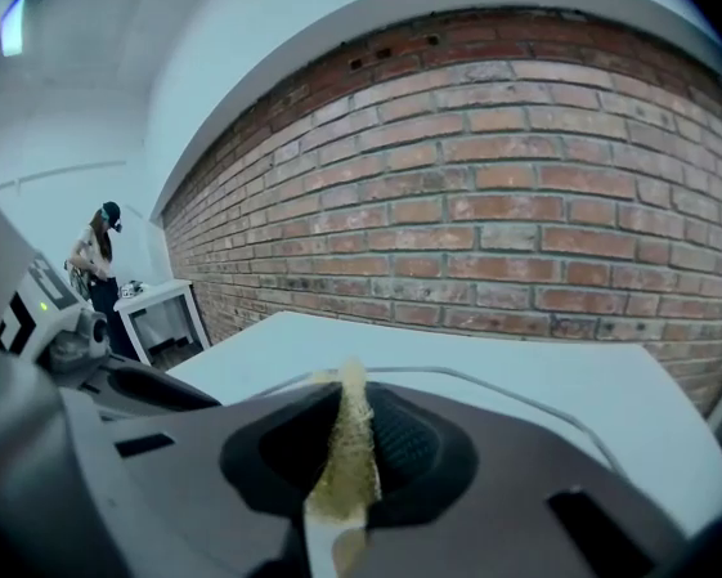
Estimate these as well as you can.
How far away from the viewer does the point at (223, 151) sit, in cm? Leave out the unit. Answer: 61.6
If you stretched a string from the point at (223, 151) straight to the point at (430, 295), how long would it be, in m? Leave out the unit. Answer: 0.978
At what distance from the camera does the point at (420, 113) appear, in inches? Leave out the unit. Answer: 12.2
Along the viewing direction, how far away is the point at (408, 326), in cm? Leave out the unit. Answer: 46.9
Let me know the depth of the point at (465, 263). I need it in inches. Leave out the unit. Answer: 14.5
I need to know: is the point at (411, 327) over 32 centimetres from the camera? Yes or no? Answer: yes
